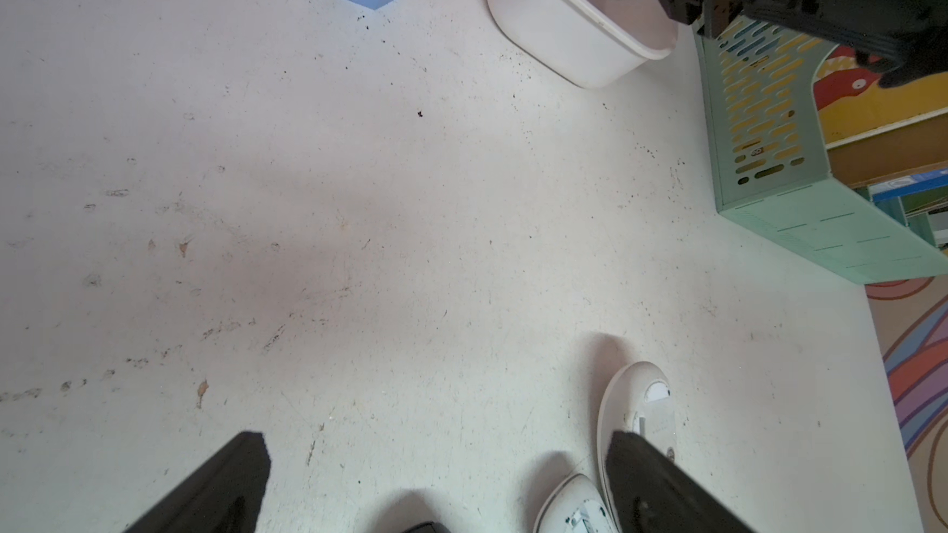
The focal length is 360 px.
Operator: How far in front of the tool tip does the white storage box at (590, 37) sit along the gripper's pointing direction, ignoring sideways offset?
Robot: 25 cm or so.
Operator: I'm trying to aim at the white storage box — tell me the sideways and up/down shift.
Robot: About 12 cm right and 10 cm up.
